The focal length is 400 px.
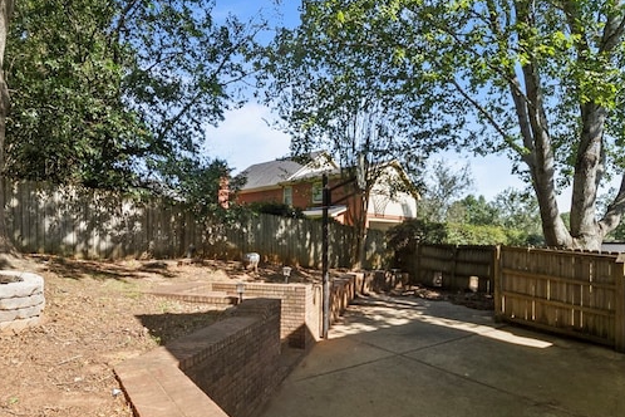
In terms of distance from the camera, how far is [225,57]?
36.3 ft

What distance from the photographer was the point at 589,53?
7586 mm

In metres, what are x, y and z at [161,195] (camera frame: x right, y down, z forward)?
(-3.78, -0.33, 9.86)

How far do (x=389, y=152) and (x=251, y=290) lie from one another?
8616mm

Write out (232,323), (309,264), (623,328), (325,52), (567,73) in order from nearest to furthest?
(232,323) → (623,328) → (567,73) → (325,52) → (309,264)

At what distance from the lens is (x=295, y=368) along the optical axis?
5736mm

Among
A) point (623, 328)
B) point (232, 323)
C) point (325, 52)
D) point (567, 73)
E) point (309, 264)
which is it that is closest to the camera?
point (232, 323)

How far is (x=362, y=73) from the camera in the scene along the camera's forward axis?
1215 centimetres

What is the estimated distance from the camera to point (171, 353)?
11.3ft

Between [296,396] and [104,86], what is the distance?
7178 mm

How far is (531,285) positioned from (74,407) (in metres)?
8.08

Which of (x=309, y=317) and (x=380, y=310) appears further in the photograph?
(x=380, y=310)

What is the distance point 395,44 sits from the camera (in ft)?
29.7

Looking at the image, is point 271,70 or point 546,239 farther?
point 271,70

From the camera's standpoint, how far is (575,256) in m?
7.24

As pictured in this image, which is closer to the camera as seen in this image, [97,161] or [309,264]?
[97,161]

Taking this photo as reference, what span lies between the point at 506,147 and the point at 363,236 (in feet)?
17.8

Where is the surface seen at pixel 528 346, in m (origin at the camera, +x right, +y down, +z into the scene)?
(3.75, 2.39, 6.94)

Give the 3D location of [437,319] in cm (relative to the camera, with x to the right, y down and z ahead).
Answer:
(278, 248, 888)

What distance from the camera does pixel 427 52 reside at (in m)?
8.38

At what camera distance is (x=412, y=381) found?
5.20m

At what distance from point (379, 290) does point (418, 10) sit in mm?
8225

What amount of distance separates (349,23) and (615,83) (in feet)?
17.5
